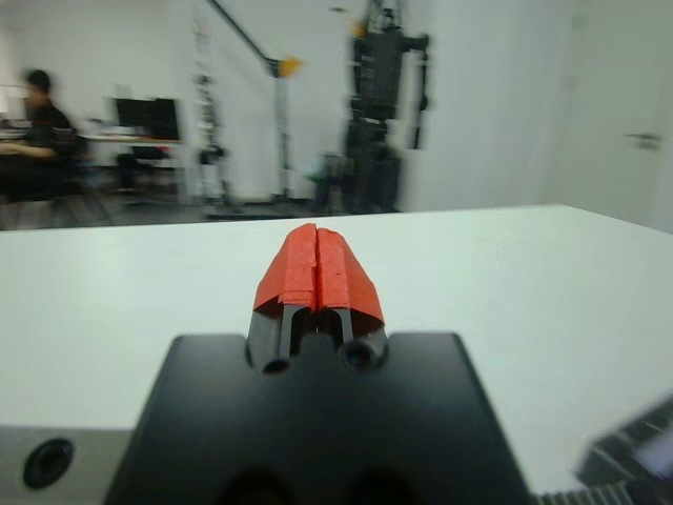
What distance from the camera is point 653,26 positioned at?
6.402 ft

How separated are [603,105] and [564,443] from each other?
325.7 cm

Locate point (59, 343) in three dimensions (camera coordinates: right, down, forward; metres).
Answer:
(-0.205, 0.063, 0.251)

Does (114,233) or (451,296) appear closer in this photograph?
(451,296)

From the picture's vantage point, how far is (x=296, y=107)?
9.062 feet

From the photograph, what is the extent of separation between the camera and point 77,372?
22.1 cm

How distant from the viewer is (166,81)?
3.192m

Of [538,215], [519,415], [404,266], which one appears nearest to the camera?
[519,415]

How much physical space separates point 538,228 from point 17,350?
864 millimetres

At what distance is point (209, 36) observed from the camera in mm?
2428

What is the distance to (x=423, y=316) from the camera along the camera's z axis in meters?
0.320

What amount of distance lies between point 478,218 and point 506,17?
8.422ft

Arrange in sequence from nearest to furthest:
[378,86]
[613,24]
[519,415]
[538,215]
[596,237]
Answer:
1. [519,415]
2. [596,237]
3. [538,215]
4. [378,86]
5. [613,24]

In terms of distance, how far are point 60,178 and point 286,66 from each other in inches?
67.86

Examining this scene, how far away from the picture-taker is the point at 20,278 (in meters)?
0.352

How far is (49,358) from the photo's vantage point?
23.3cm

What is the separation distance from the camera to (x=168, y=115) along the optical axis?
2.795 metres

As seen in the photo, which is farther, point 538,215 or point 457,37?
point 457,37

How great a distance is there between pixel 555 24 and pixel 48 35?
4.463 metres

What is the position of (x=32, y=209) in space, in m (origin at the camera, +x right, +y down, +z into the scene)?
(-1.733, -0.333, 1.904)

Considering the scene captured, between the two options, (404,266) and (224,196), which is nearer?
(404,266)

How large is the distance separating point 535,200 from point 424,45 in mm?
2063

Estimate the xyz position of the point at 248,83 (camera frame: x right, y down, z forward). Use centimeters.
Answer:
(-55.6, -148.4, 259.4)
